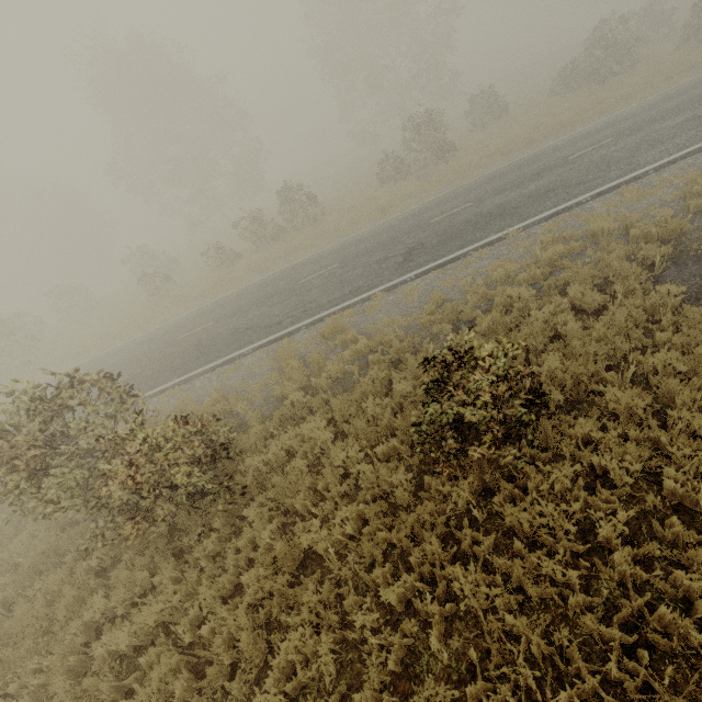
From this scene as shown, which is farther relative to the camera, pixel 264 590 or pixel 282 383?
pixel 282 383

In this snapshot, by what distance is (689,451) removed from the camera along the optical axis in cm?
425

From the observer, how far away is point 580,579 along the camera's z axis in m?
4.00

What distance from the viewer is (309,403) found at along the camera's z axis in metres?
8.48

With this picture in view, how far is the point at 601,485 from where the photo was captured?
468cm

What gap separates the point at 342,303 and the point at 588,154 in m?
11.1

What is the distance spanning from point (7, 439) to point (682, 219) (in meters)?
14.6

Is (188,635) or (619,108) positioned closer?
(188,635)

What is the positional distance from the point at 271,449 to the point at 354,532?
101 inches

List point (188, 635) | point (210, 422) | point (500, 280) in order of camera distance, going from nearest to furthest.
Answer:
point (188, 635) < point (210, 422) < point (500, 280)

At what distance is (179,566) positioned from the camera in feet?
20.2

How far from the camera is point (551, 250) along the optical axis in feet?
28.0

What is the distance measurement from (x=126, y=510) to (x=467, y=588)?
5.83 metres

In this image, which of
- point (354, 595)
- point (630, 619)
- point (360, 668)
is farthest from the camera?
point (354, 595)

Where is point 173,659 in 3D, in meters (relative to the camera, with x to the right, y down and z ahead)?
(-2.36, 4.11, 4.67)

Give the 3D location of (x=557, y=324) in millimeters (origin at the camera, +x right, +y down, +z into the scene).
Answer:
(4181, -543, 7098)

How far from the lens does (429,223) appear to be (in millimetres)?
14117

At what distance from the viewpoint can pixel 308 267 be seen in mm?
15859

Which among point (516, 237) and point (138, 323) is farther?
point (138, 323)
